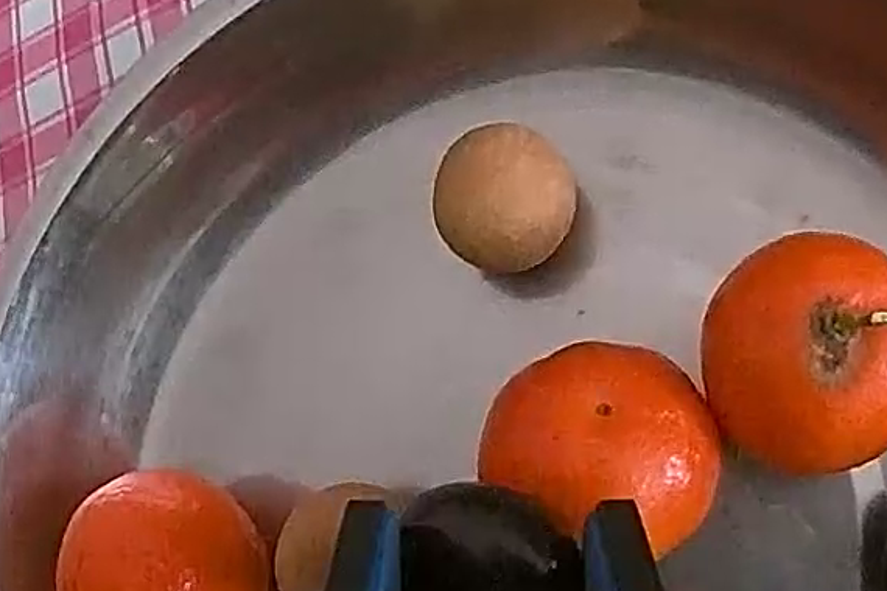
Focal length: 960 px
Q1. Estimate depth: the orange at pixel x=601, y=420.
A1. 5.5 in

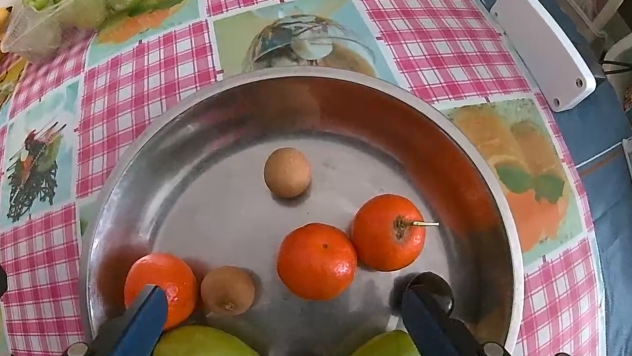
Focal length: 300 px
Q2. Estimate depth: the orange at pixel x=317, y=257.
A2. 5.1 in

